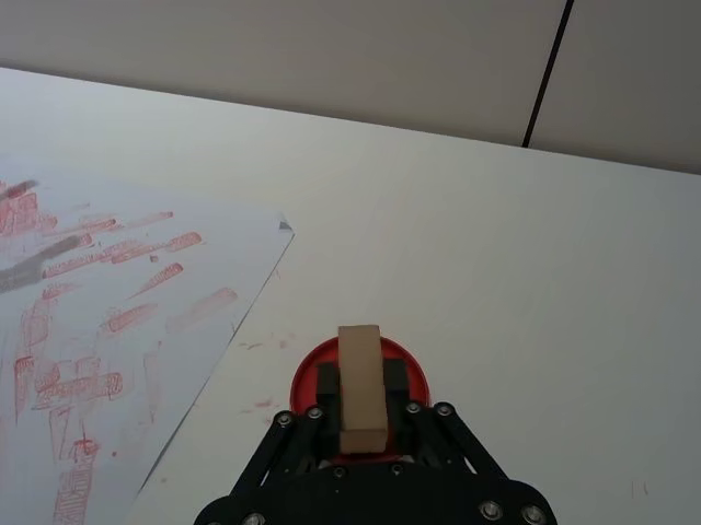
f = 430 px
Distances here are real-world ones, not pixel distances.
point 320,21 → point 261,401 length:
11 inches
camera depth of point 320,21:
13 inches
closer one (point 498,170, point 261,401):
point 261,401
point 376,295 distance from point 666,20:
9 inches
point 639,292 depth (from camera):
10 inches
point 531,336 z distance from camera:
9 inches
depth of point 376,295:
10 inches
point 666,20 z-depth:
10 inches
